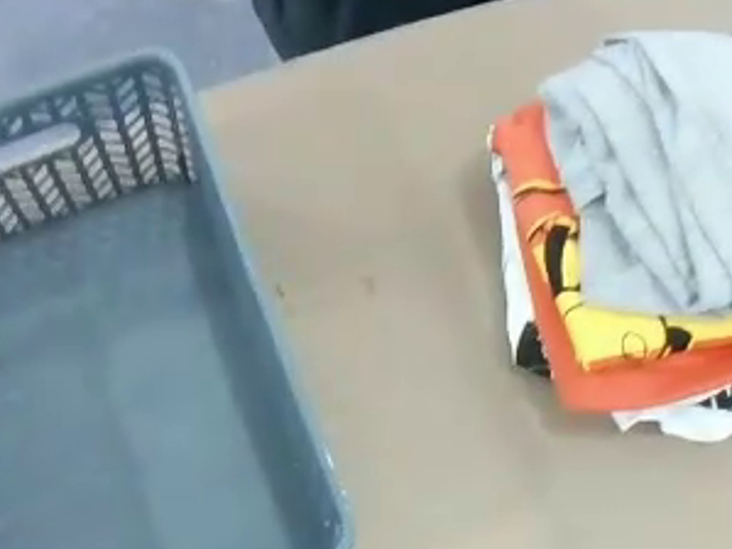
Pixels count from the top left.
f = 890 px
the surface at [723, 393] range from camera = 0.497 metres.
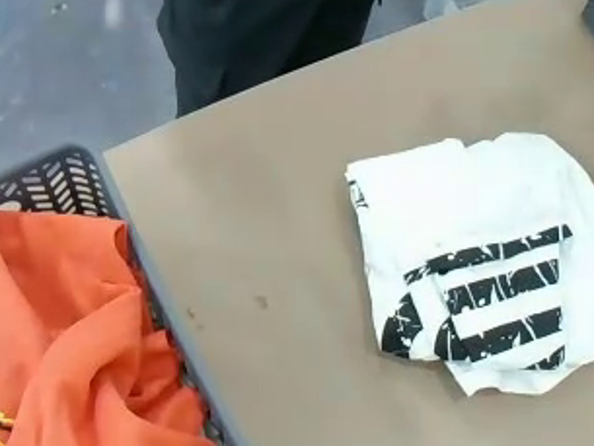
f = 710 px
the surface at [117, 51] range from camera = 1.721 metres.
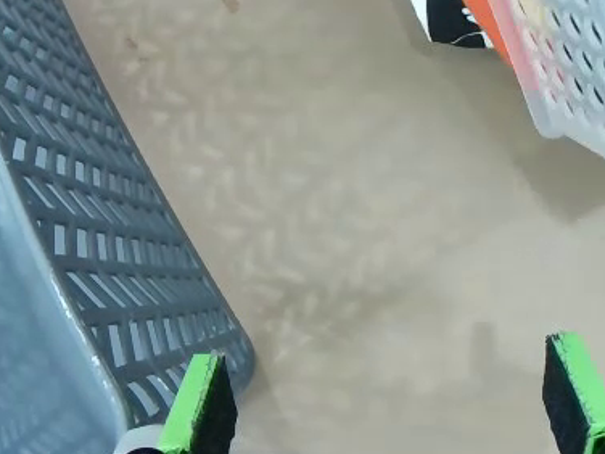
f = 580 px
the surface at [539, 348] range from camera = 0.230 metres.
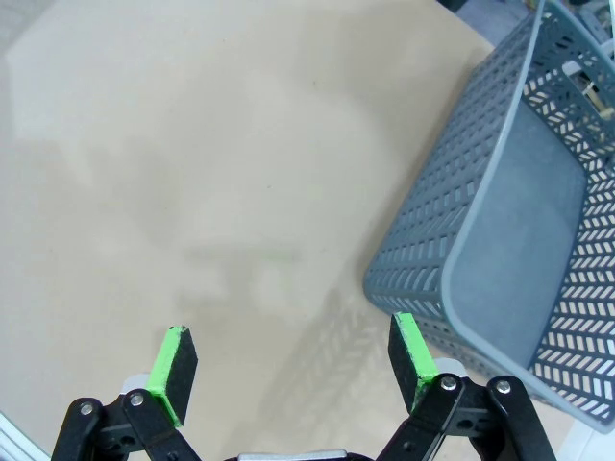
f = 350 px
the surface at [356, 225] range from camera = 0.263 metres.
